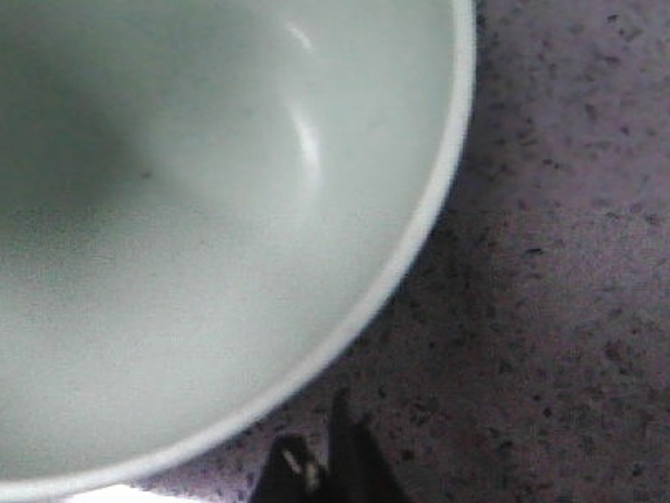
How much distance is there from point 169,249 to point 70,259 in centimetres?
2.0

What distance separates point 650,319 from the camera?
161 mm

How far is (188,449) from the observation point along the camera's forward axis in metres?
0.103

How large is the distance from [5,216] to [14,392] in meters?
0.041

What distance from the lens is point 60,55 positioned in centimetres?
17.5

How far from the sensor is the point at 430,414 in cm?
15.9

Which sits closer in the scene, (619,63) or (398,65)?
(398,65)

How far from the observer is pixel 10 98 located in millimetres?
172

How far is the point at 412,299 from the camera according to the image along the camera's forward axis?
0.166 metres

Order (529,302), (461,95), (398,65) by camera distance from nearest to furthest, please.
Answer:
1. (461,95)
2. (398,65)
3. (529,302)

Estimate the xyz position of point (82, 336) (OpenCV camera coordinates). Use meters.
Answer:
(-0.049, 0.016, 0.157)

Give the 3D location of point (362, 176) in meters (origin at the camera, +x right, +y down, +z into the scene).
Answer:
(0.005, -0.014, 0.156)

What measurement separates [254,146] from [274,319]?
1.53 inches

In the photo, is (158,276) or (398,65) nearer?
(398,65)

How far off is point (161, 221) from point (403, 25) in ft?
0.212

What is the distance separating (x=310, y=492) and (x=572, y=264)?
92 mm

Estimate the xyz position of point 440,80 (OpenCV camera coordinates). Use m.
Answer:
(0.015, -0.025, 0.121)

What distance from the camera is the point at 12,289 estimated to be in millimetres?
160

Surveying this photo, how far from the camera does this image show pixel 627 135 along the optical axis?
0.568 ft

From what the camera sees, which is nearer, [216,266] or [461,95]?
[461,95]

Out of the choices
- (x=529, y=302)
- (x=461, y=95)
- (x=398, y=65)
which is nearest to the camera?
(x=461, y=95)

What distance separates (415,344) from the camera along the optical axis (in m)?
0.164

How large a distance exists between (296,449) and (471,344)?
0.060 m
